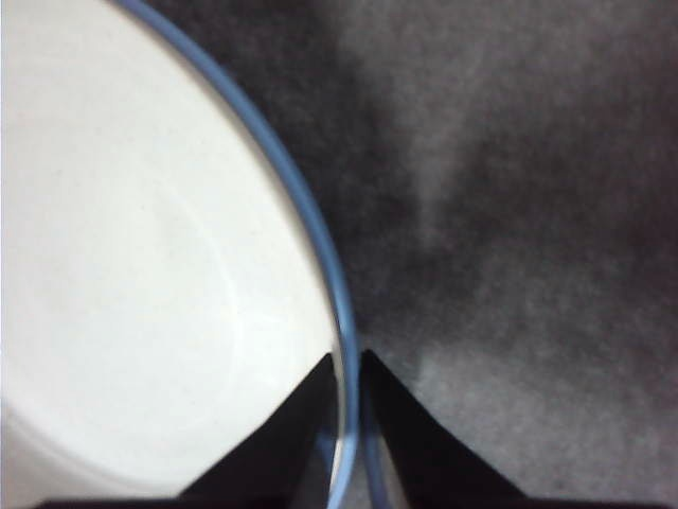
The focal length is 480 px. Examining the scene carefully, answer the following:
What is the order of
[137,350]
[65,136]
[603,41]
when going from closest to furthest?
[603,41] < [65,136] < [137,350]

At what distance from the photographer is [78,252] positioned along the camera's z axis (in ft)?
0.539

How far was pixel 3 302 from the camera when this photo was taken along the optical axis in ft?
0.607

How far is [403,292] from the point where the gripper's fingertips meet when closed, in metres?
0.024

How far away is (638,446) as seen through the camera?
11.0 cm

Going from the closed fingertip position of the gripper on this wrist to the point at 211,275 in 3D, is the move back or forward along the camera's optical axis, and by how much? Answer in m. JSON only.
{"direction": "forward", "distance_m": 0.023}

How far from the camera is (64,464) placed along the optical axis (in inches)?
7.92

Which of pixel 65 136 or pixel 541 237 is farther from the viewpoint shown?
pixel 65 136

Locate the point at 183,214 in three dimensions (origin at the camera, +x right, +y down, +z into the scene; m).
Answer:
(-0.049, -0.011, 0.143)

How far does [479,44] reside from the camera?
99 millimetres

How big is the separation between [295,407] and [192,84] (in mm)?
83

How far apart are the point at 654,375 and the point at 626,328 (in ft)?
0.040

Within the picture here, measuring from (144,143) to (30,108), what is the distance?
0.044 metres

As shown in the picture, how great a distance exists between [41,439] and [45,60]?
0.156 metres

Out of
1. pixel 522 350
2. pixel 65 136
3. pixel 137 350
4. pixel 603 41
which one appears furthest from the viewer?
pixel 137 350

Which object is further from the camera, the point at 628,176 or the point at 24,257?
the point at 24,257

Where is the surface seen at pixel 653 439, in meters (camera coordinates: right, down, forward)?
(0.069, 0.042, 0.108)

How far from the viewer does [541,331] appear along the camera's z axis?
112 mm

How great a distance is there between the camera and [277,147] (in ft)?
0.396

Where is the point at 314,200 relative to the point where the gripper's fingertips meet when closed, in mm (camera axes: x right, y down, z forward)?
(-10, -44, 5)

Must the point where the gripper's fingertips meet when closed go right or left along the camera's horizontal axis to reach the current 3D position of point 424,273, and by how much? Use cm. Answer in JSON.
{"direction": "right", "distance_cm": 1.8}

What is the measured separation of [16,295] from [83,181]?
0.063 meters

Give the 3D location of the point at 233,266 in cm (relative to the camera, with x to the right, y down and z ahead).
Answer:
(-3.4, 0.4, 14.2)

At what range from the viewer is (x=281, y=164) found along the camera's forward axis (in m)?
0.120

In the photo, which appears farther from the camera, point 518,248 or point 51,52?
point 51,52

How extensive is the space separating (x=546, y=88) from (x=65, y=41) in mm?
125

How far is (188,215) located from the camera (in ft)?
0.465
